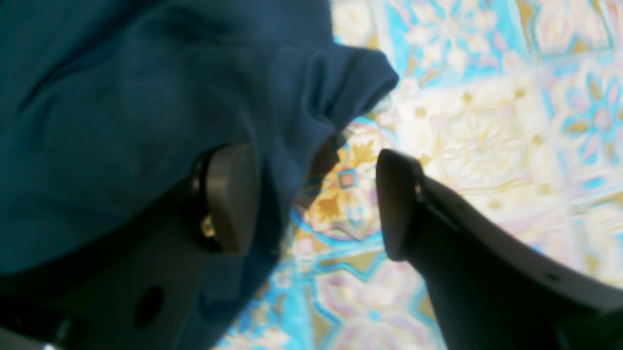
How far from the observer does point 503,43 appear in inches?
6.91

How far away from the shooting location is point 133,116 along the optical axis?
0.538 feet

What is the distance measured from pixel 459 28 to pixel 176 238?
0.207m

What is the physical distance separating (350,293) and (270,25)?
0.175 meters

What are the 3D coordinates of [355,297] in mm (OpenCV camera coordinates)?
(28, 78, 170)

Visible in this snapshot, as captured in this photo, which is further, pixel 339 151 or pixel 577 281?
pixel 339 151

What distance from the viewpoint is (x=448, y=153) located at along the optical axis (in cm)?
17.3

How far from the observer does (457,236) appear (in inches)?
2.58

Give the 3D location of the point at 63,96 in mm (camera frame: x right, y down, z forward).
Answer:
(-157, -51, 167)

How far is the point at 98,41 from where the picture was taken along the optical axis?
167 mm

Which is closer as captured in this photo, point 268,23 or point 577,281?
point 577,281

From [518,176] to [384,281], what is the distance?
109 millimetres

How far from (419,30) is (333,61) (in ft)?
0.239

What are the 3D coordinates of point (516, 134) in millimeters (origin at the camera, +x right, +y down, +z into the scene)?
(133, -27, 172)

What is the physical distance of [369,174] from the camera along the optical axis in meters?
0.175

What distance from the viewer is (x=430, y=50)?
6.99 inches

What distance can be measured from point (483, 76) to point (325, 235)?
148 millimetres

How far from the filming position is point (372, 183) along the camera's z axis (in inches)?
6.86

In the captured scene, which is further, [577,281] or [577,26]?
[577,26]

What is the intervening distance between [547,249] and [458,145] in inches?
3.32

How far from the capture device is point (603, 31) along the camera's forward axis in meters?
0.173
